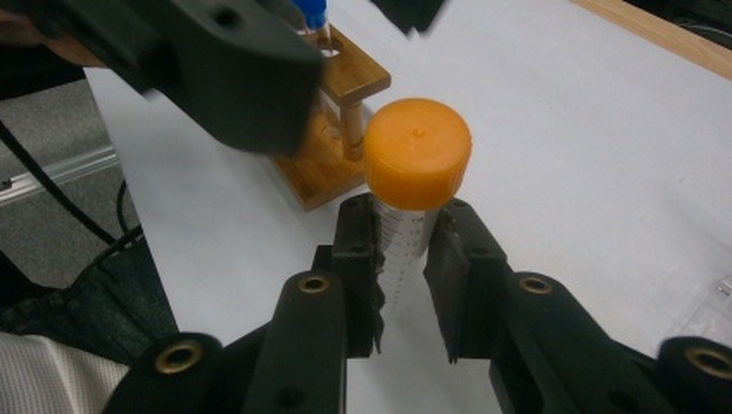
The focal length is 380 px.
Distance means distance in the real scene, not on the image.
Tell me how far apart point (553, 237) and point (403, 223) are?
0.210m

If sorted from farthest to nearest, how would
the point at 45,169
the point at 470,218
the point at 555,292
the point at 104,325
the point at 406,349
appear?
1. the point at 45,169
2. the point at 104,325
3. the point at 406,349
4. the point at 470,218
5. the point at 555,292

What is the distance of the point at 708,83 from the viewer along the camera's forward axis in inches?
13.64

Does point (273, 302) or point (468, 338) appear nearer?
point (468, 338)

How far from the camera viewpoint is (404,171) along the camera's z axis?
55 millimetres

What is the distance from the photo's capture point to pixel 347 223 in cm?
8.7

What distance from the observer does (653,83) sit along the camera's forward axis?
347 mm

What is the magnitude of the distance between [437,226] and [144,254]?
0.283 m

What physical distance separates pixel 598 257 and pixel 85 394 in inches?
12.79

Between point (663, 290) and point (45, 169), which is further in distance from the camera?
point (45, 169)

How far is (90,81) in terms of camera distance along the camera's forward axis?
345 mm

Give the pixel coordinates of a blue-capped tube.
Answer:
[311, 14]

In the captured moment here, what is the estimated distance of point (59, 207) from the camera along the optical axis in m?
1.006

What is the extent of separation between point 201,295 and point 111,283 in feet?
0.347

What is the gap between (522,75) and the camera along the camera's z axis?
35.4 centimetres

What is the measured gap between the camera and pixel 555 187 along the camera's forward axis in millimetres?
276

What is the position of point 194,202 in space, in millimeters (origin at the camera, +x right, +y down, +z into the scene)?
(-122, -3, 266)

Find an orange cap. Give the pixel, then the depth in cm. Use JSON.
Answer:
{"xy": [418, 156], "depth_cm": 5.6}

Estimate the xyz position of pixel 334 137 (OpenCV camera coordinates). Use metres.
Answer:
(-0.024, -0.052, 0.282)
